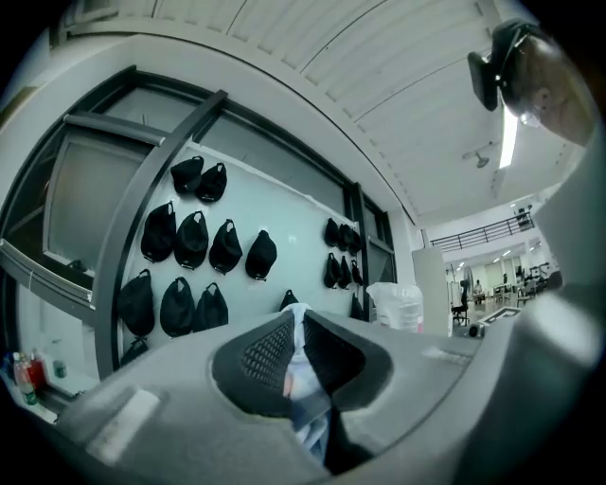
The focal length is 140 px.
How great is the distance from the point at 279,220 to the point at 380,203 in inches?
71.99

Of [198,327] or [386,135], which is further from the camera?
[386,135]

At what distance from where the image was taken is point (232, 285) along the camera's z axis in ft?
2.148

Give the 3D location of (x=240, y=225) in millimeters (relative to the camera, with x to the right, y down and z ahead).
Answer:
(-318, -74, 756)

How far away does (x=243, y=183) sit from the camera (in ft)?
2.709

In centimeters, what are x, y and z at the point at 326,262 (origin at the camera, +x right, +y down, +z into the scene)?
(21.5, 18.4, 109.4)

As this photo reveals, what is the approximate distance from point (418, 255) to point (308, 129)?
2.061 metres

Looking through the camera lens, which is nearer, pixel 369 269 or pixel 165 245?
pixel 165 245

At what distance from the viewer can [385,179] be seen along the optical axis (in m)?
1.660

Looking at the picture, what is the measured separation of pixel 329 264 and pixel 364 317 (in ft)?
2.047

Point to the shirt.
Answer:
(301, 366)

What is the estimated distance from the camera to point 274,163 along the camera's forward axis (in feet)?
3.665

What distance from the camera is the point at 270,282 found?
2.557 feet

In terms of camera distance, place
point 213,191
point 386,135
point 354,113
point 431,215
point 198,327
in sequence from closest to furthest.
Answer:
1. point 198,327
2. point 213,191
3. point 354,113
4. point 386,135
5. point 431,215

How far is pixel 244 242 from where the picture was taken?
0.748 metres

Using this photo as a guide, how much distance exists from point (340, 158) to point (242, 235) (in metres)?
1.290

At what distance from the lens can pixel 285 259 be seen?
2.889ft

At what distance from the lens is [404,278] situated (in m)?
1.697
